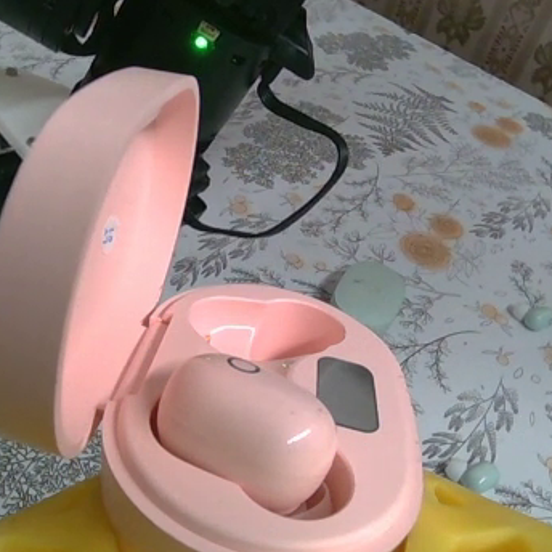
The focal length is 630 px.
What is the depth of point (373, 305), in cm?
37.9
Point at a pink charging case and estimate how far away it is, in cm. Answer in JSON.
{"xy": [98, 312], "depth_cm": 8.3}
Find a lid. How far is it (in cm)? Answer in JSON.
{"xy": [87, 235], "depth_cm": 6.0}
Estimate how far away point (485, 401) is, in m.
0.376
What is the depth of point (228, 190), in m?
0.474
